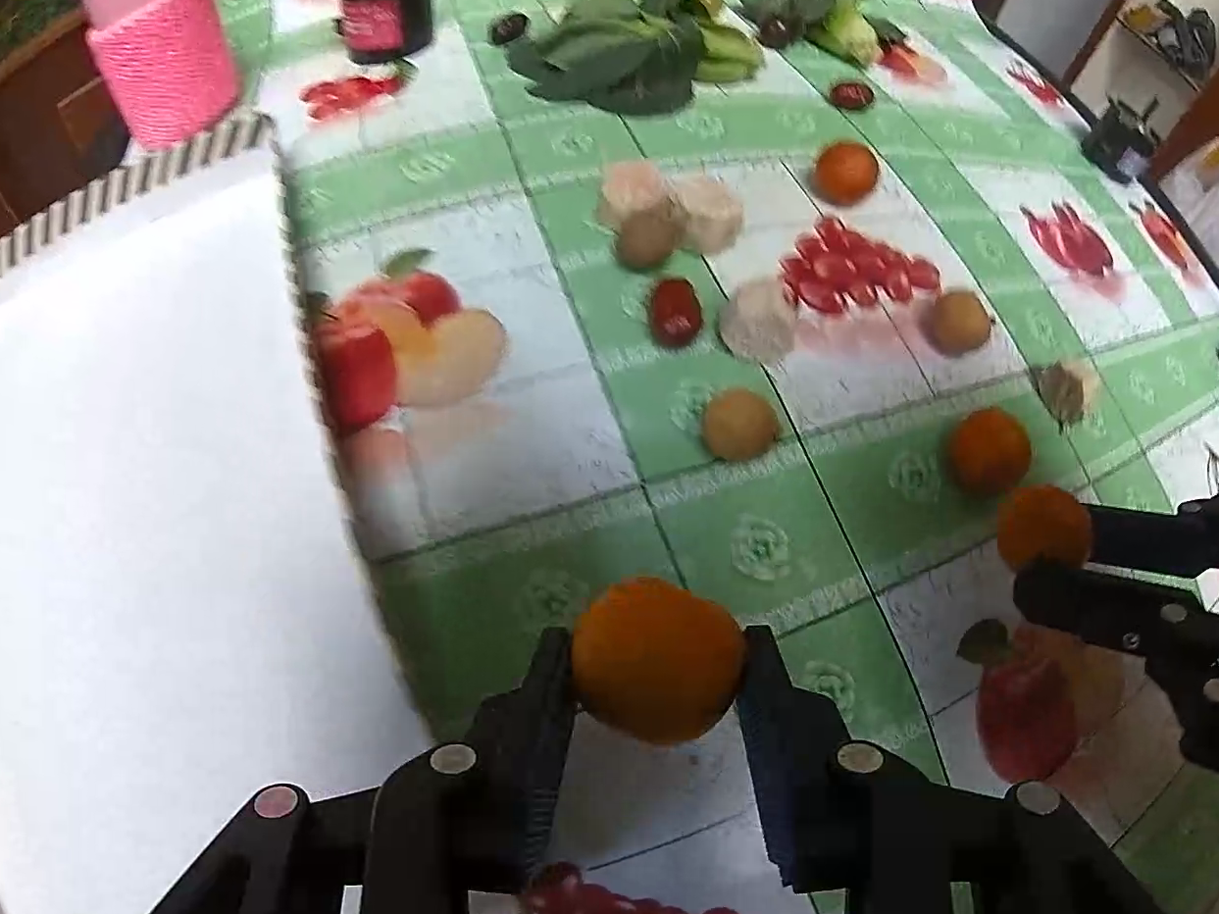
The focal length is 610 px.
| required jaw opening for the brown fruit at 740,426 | 0.024 m |
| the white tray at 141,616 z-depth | 0.140 m |
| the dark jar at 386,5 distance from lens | 0.231 m |
